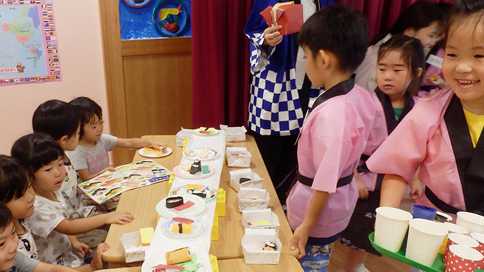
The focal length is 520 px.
(1) I need to know: is the paper food craft at x=284, y=17 nearer the camera than the child leaning on table at x=330, y=135 is?
Solution: No
(2) Find out if pixel x=348, y=107 is farther than 10 feet from the camera
Solution: No
(3) the depth at pixel x=447, y=198?
Solution: 4.6 feet
(4) Depth to the green plastic tray at x=440, y=267, please.
Solution: 4.0 feet
